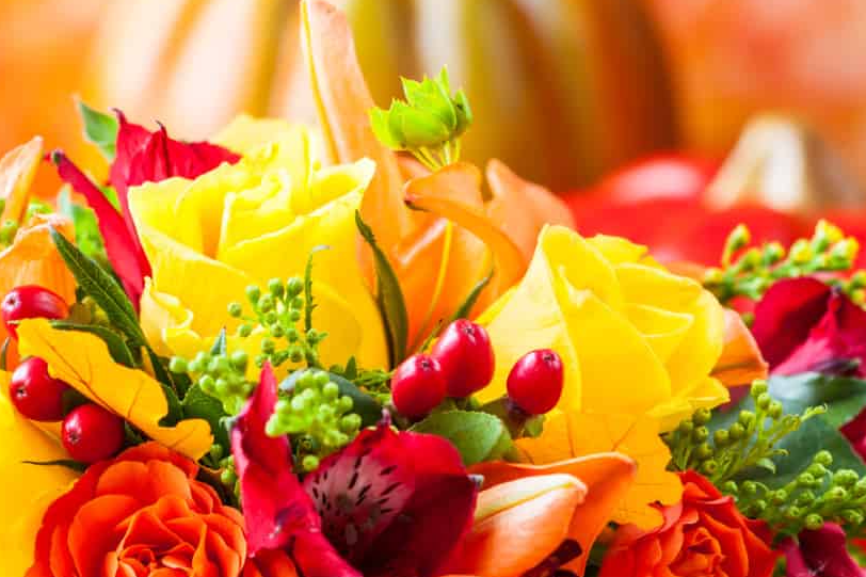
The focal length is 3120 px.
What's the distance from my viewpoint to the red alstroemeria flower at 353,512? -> I'd say 56.0 cm.
